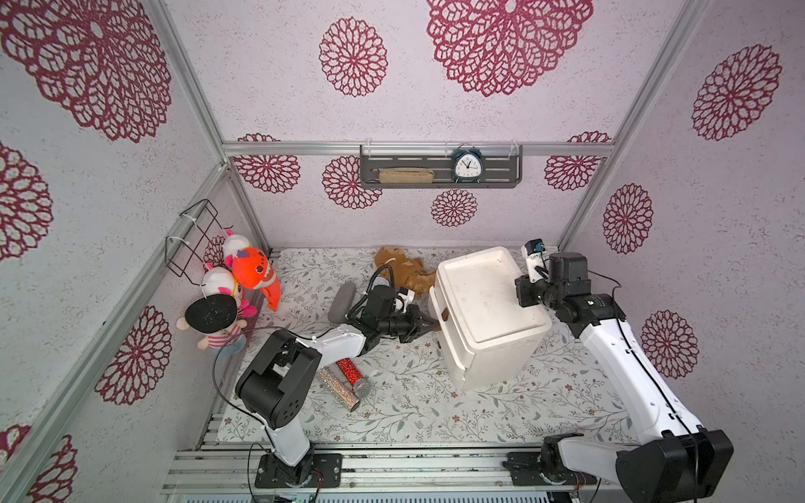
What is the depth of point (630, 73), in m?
0.810
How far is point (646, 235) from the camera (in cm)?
86.6
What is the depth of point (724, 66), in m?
0.653
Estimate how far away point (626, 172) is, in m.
0.946
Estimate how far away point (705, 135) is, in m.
0.695
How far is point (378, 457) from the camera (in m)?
0.785
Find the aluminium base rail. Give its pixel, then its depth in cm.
(201, 471), 76.8 cm
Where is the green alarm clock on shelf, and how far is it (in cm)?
(467, 164), 91.8 cm
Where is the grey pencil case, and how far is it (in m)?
(341, 304), 1.042 m
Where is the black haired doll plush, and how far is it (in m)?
(216, 315), 0.783 m
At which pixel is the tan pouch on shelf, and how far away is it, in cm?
(385, 175), 90.4 cm
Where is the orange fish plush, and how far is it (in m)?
(252, 267), 0.909 m
